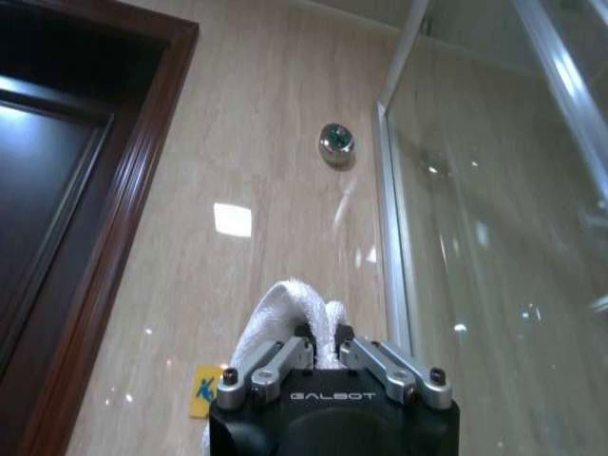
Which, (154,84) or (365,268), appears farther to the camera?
(154,84)

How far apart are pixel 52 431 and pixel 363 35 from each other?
3.451ft

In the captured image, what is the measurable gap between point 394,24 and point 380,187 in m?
0.57

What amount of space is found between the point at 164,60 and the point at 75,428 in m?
0.63

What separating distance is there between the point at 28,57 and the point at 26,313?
55.3 centimetres

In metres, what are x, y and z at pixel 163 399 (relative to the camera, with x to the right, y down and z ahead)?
(-0.222, 0.195, 0.477)

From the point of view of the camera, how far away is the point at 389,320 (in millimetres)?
594

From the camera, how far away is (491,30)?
453 millimetres

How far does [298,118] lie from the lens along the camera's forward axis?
790 mm

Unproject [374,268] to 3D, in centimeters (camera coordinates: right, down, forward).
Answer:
(14.2, 5.6, 64.4)

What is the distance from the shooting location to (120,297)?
525 mm

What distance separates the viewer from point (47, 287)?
0.60m

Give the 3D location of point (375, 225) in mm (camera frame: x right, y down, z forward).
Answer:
(155, -12, 692)

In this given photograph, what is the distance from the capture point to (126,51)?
0.80 metres

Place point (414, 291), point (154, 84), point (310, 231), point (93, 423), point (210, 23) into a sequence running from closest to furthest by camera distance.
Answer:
point (93, 423) < point (414, 291) < point (310, 231) < point (154, 84) < point (210, 23)

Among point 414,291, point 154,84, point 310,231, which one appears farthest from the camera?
point 154,84

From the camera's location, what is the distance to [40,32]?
2.561 ft

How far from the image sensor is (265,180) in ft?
2.25

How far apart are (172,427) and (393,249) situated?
465mm

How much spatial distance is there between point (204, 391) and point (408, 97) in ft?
2.06

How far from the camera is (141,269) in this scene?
55.2 centimetres

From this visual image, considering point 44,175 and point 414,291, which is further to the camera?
point 44,175

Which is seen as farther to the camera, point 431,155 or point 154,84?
point 154,84
